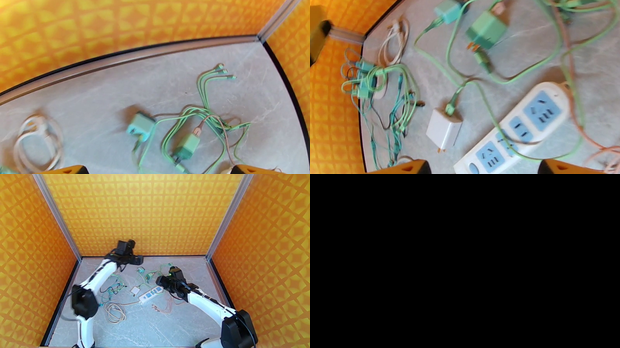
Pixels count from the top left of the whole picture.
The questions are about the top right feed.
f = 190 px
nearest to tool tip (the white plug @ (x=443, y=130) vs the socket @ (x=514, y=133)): the socket
